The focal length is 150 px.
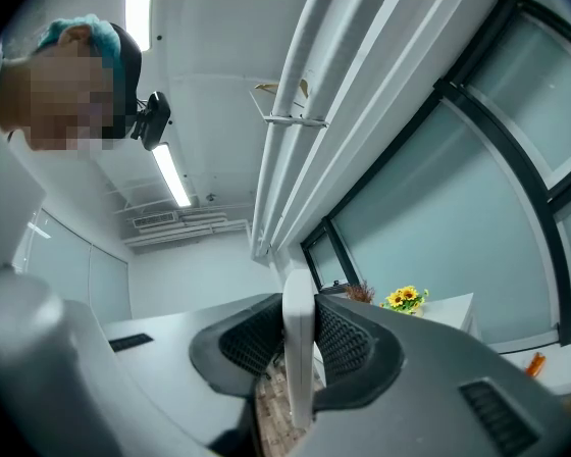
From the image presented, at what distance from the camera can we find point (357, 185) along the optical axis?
131.6 centimetres

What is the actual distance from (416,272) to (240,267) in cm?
322.8

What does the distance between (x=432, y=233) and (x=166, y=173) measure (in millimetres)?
2759

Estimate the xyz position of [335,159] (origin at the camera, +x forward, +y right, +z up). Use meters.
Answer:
(1.120, 0.398, 0.552)

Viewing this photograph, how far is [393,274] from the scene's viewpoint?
118.1cm

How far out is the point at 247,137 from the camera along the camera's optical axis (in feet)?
6.710

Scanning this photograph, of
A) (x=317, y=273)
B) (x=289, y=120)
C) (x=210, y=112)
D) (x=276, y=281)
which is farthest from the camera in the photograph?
(x=276, y=281)

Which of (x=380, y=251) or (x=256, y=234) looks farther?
(x=256, y=234)

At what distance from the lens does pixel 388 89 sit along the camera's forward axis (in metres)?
0.547

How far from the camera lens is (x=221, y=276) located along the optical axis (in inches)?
127.00

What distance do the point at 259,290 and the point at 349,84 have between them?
3.577 metres

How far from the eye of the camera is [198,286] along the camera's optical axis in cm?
302.5

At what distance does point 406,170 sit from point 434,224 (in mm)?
443

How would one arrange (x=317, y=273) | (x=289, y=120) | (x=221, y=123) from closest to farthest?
1. (x=289, y=120)
2. (x=221, y=123)
3. (x=317, y=273)

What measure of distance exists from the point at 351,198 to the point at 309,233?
3.263ft

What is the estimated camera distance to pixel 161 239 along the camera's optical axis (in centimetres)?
283.0

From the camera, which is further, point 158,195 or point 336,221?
point 158,195

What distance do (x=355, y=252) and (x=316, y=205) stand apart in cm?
69.2

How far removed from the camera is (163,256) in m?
3.056

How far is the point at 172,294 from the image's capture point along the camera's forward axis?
2815 mm

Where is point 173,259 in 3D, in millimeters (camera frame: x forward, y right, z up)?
(3092, -2508, -711)

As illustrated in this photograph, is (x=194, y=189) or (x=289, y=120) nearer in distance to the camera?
(x=289, y=120)

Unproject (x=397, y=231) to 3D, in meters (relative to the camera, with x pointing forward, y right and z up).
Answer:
(1.076, 0.910, -0.030)
